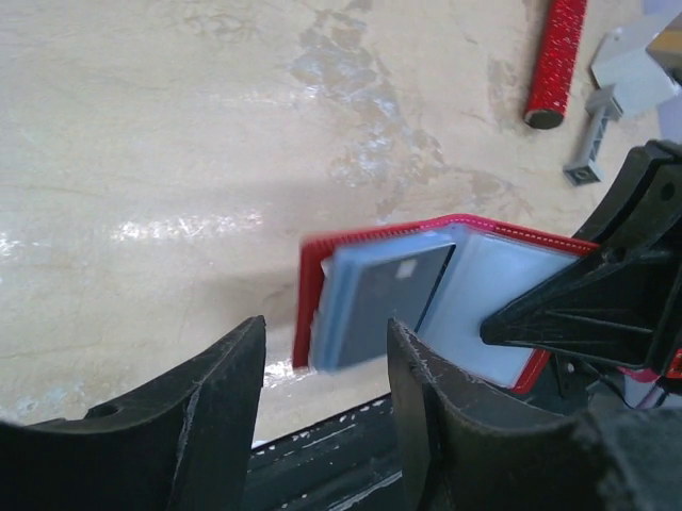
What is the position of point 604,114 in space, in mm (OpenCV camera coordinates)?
(319, -180, 510)

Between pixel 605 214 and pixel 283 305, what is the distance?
20.7 centimetres

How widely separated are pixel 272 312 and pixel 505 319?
15.6 centimetres

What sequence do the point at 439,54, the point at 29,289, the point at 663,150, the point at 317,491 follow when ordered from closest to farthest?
the point at 663,150 < the point at 29,289 < the point at 317,491 < the point at 439,54

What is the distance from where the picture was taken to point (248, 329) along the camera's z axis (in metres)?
0.127

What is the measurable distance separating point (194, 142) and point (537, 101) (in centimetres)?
35.6

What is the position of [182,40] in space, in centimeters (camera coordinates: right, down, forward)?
(-11.0, -14.5, 27.3)

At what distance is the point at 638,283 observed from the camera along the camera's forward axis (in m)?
0.199

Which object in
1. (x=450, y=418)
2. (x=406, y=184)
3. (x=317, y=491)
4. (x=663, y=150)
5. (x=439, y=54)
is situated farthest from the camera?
(x=439, y=54)

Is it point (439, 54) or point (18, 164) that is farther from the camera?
point (439, 54)

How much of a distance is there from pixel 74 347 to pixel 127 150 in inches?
4.72

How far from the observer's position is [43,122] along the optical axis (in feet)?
0.758

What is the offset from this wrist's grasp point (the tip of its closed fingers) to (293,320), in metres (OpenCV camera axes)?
(-0.031, 0.021, 0.154)

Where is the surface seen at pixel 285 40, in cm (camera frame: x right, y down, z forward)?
(-4.8, -16.5, 31.2)

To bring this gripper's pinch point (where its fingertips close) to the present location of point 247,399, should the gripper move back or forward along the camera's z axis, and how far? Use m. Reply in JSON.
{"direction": "back", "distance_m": 0.033}

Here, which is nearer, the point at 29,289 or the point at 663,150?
the point at 663,150

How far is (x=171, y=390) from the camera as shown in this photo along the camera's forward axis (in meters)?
0.083

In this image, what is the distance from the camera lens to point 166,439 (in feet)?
0.209

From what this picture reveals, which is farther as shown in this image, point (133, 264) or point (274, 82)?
point (274, 82)

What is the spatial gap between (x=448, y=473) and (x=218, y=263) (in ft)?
0.781

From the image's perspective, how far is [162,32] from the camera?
0.267m

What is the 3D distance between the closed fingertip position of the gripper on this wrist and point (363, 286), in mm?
50

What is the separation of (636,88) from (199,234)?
55.0 cm

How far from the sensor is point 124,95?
253 mm

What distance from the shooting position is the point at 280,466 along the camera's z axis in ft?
0.950

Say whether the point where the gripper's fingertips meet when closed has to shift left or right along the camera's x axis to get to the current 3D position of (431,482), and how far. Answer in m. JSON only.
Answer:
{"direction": "right", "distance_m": 0.023}

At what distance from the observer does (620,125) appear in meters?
0.571
